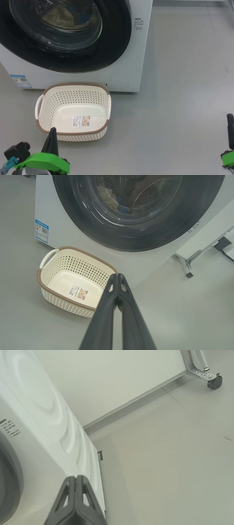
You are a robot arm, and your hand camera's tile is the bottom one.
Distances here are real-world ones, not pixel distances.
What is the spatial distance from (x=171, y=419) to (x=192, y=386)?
0.282m

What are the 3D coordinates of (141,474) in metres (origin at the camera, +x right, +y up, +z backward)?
(0.093, -0.143, -0.770)

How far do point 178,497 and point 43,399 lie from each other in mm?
511

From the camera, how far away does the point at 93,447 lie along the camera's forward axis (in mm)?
910

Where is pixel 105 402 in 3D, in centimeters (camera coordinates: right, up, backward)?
(-6.5, 19.1, -111.9)

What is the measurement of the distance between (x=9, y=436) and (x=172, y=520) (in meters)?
0.497

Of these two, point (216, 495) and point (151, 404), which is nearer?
point (216, 495)

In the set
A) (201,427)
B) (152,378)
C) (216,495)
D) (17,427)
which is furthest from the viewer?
(152,378)

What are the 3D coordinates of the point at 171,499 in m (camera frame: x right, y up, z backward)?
(0.168, -0.193, -0.634)

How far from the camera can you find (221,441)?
0.744 m

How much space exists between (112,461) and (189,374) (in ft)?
2.053

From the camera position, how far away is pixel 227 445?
2.357ft

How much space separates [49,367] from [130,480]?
26.53 inches

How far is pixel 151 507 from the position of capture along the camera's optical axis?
2.086 feet

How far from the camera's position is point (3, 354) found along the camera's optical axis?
45.2cm

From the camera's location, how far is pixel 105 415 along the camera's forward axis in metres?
1.154

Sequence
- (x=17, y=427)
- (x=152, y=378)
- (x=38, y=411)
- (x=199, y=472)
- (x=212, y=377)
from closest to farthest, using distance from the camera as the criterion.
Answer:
(x=17, y=427) → (x=38, y=411) → (x=199, y=472) → (x=212, y=377) → (x=152, y=378)

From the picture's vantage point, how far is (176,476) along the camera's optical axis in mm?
698

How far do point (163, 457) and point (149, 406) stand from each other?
44.4 cm

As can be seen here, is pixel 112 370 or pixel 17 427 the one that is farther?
pixel 112 370

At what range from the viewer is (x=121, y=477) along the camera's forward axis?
0.801 metres

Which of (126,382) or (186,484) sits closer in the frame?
(186,484)

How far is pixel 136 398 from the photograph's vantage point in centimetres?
115.6
